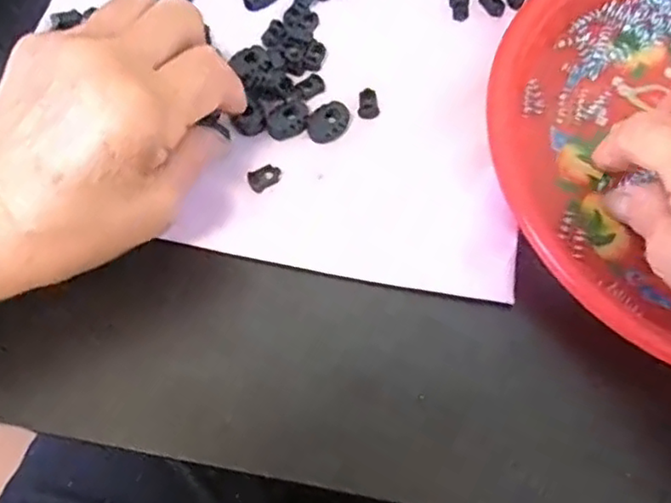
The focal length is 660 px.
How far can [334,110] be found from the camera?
1.072 ft

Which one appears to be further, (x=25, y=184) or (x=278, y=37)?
(x=278, y=37)

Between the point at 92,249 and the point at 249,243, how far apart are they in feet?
0.252

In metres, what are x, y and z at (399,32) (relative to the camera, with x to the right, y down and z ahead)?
(0.035, -0.119, 0.358)

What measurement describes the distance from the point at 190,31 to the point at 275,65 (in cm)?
8.1

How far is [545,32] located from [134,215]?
23.0cm

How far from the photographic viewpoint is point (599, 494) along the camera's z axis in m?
0.449

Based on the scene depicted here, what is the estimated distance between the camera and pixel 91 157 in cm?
22.3

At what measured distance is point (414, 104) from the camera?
0.340 metres

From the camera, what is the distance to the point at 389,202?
1.036 feet

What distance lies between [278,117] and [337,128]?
29 millimetres

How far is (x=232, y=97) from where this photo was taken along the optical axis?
10.97 inches

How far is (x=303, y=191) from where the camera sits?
317 mm

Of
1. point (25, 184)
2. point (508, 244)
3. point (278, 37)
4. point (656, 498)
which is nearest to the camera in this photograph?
point (25, 184)

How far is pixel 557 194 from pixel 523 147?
0.028 m

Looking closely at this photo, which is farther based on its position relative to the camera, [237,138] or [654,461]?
[654,461]

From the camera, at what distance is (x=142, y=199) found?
0.243 m

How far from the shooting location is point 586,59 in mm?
346

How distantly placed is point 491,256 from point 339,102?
10.7 cm

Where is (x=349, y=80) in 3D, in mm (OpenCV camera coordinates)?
(7, -89, 342)

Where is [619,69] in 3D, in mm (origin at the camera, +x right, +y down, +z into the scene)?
(148, -95, 346)

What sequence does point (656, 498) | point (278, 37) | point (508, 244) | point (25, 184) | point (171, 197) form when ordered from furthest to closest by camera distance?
point (656, 498) → point (278, 37) → point (508, 244) → point (171, 197) → point (25, 184)

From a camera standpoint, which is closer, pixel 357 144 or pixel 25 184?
pixel 25 184
